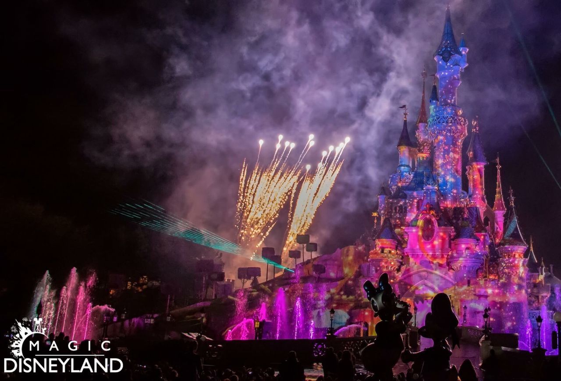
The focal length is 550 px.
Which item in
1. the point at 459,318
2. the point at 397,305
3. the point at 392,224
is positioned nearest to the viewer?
the point at 397,305

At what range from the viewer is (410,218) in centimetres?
6844

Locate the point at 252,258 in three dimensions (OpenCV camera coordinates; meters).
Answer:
(-4.06, 9.85, 79.56)

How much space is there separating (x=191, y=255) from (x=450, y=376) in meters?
64.1

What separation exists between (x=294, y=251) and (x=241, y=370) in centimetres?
5862

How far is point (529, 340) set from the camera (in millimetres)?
51562

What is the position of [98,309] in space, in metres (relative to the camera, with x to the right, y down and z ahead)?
(-18.68, 12.21, 56.09)

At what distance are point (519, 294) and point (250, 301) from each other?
27.1 metres

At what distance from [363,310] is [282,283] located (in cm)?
1131

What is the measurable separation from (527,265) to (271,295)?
106 ft

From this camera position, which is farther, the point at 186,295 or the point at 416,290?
the point at 186,295

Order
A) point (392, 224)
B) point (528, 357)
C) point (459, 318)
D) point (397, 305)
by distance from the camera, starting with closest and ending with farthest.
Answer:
point (397, 305)
point (528, 357)
point (459, 318)
point (392, 224)

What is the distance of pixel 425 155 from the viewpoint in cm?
7112

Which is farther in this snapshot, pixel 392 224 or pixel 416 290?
pixel 392 224

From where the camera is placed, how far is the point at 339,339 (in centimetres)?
2630

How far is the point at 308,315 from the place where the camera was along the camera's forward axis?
57.9 metres

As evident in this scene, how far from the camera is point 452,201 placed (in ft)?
223

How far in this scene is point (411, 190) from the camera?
69.8 meters

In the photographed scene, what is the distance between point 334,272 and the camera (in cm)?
6519

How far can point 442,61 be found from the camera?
71.5 meters

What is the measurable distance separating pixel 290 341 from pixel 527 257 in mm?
50644

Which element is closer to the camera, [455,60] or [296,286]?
[296,286]

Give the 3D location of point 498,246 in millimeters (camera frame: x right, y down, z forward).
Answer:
(23783, 6059, 59375)
